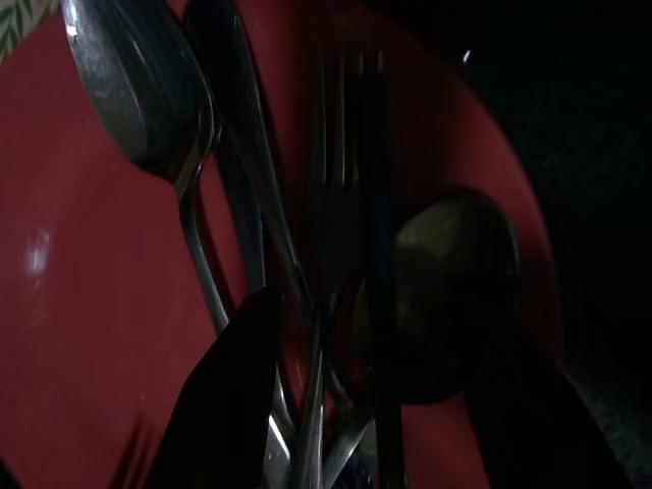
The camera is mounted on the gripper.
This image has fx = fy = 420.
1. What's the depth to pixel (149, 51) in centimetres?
11.0
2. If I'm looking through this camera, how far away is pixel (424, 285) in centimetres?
10.4
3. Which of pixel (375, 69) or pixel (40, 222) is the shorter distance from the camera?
pixel (375, 69)
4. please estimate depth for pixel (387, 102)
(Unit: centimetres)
10.5
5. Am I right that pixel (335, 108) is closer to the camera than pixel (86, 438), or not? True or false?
True
